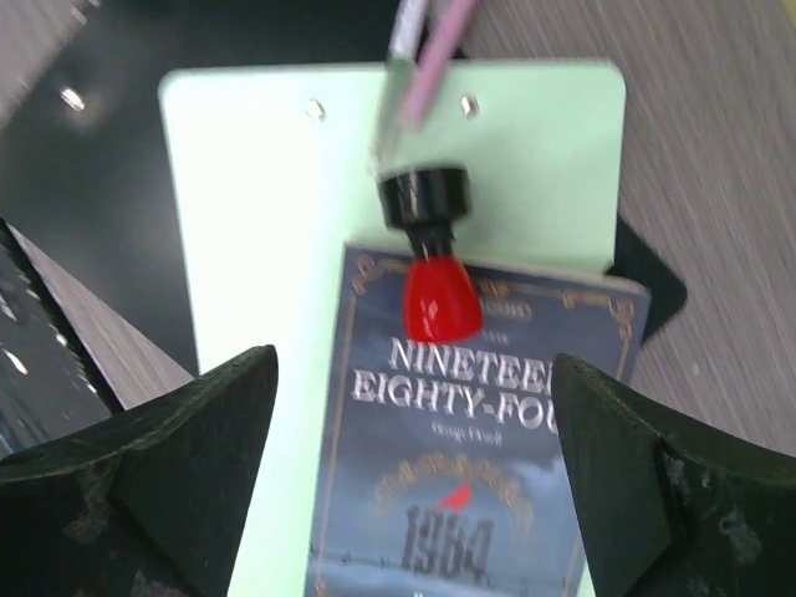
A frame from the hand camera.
Someone directly in front of the camera, looking back at it, wants to face the pale green clipboard at (x=269, y=127). Should they turn right or left? Answer in JSON. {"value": "right"}
For the quickest grab of the pale green clipboard at (x=269, y=127), should the gripper parked at the right or left edge of the picture be used? Answer in JSON. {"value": "left"}
Counting pixel rows from the top of the image, which of the pink marker at (x=438, y=52) or the dark blue book at (x=445, y=521) has the higher row index? Answer in JSON. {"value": "the dark blue book"}
